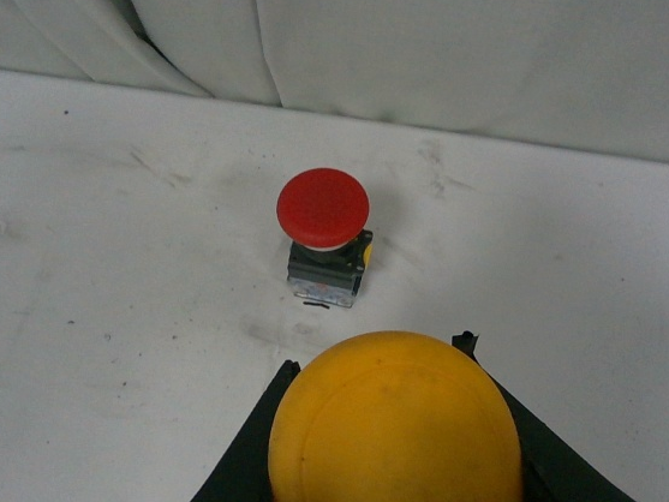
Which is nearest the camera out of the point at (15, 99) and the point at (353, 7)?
point at (353, 7)
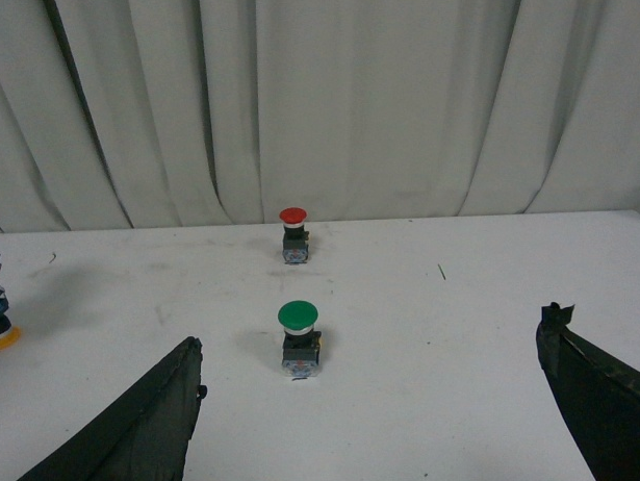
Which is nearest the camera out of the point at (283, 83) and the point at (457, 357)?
point at (457, 357)
